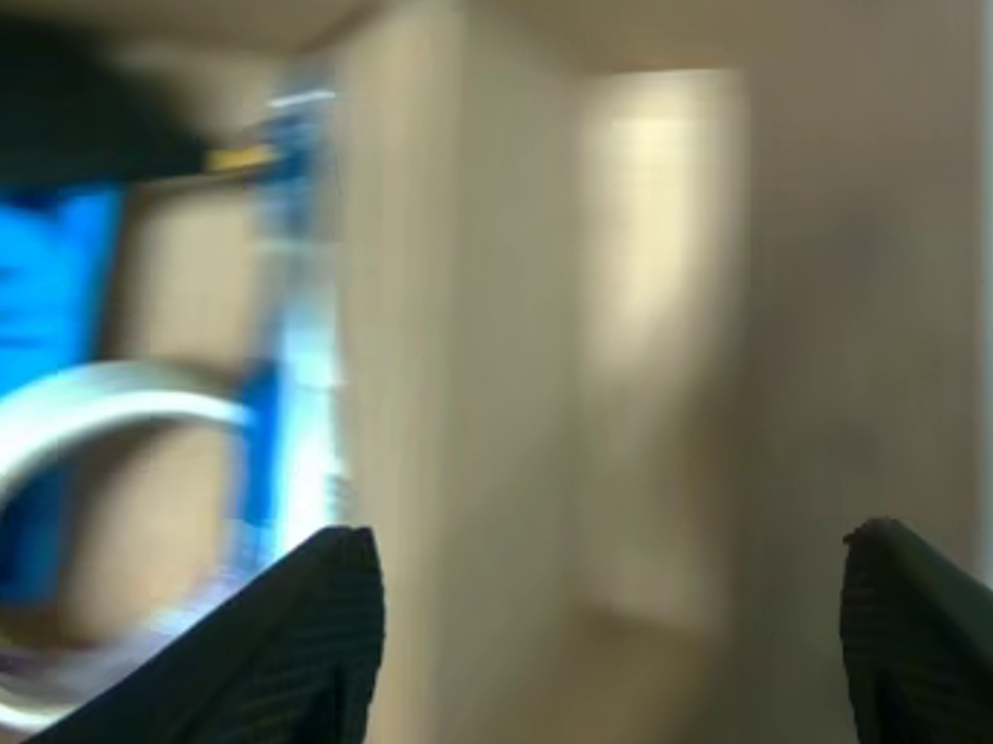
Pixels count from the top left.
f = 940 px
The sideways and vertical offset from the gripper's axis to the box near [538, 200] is 2.5 centimeters left and 5.1 centimeters down.
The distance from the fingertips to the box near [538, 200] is 24.4 centimeters.
